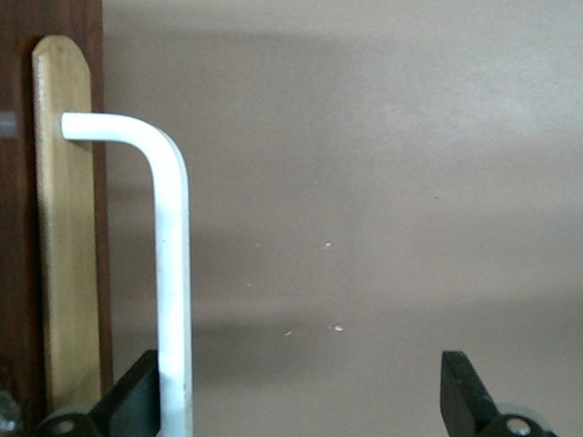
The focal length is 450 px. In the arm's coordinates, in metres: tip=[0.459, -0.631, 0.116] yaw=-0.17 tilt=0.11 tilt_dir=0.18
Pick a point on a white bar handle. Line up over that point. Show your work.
White bar handle: pixel (162, 155)
Spot straight below the gripper: (300, 296)
Gap right in the picture ≈ -0.040 m
Gap up in the picture ≈ 0.079 m
Picture right, in the arm's axes = (cos(yaw), sin(yaw)) = (cos(-0.17), sin(-0.17)) = (0.986, -0.169)
Picture up, in the arm's axes = (-sin(yaw), cos(yaw)) = (0.169, 0.986)
Move = gap right × picture right + gap up × picture up = -0.040 × (0.986, -0.169) + 0.079 × (0.169, 0.986) = (-0.026, 0.085) m
New position = tip + move = (0.459, -0.631) + (-0.026, 0.085) = (0.433, -0.546) m
Distance to move = √((-0.026)² + 0.085²) = 0.089 m
Lined up to begin with (within 0.02 m)? 0.089 ≥ 0.02, so no
